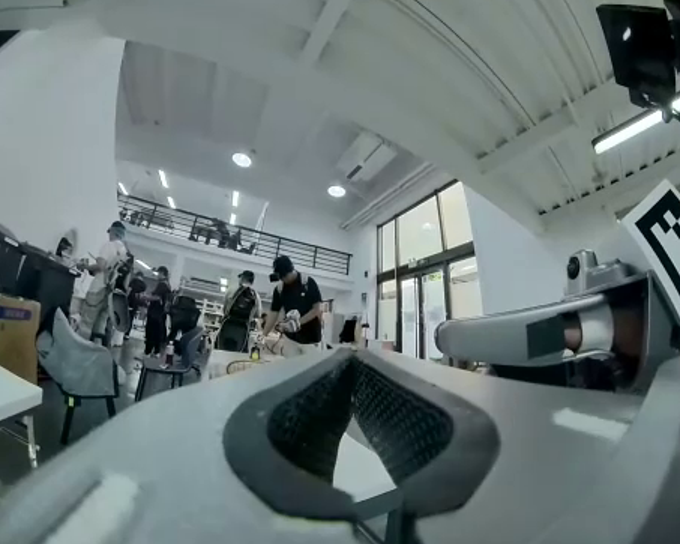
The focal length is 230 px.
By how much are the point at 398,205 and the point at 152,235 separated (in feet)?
21.76

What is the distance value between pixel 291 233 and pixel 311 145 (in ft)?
9.52

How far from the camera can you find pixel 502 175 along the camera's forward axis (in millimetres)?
2007

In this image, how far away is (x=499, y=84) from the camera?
1084mm

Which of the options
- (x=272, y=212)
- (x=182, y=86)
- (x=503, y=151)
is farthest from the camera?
(x=272, y=212)

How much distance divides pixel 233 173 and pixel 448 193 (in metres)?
6.14

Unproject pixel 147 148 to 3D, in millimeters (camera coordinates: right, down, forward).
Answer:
(-5596, -3344, 4777)

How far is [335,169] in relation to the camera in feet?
19.85

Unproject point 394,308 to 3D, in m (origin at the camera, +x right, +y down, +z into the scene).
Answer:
(1.483, 1.036, 6.171)

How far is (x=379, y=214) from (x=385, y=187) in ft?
3.43

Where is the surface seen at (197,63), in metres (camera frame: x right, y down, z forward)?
(-3.158, -4.313, 3.171)

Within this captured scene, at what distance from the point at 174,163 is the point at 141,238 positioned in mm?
2476

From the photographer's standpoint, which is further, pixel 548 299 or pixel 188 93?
pixel 188 93

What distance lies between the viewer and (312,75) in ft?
3.56

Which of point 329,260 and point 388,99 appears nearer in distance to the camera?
point 388,99

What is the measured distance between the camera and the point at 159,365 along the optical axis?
5.223ft

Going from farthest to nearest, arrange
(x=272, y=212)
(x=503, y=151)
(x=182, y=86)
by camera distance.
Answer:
(x=272, y=212)
(x=182, y=86)
(x=503, y=151)

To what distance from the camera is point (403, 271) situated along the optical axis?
235.68 inches

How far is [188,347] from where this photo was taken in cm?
174.3

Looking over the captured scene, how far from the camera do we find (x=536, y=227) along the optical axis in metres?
2.64

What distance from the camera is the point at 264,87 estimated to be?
3.85 metres

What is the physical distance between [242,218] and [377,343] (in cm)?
634.5

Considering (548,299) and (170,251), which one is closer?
(548,299)
